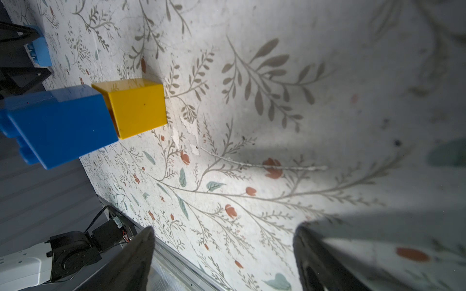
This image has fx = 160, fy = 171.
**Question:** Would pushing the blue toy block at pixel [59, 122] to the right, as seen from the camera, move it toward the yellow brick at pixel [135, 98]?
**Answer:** yes

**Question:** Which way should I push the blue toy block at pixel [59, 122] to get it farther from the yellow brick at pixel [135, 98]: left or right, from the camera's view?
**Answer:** left

